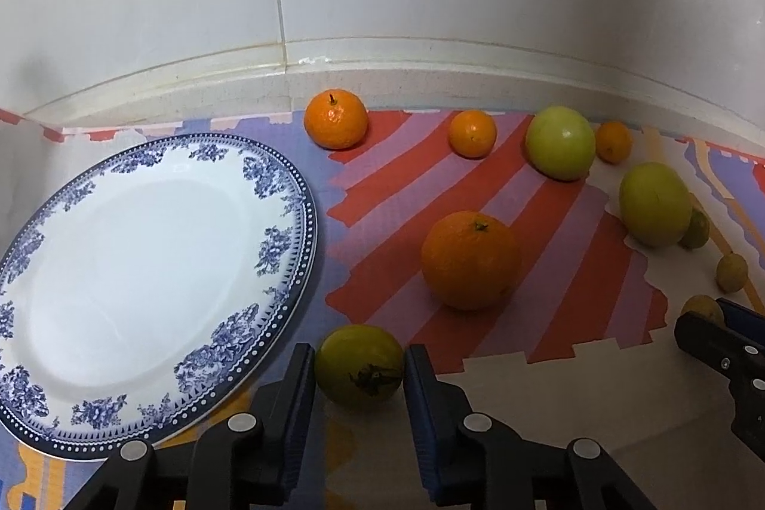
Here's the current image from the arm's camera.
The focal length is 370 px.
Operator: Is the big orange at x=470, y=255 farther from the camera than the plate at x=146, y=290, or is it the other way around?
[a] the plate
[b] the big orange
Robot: a
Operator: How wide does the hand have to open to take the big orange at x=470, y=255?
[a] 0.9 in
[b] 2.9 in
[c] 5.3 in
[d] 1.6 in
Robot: d
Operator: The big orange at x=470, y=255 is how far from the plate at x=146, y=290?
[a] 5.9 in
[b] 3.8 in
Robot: a
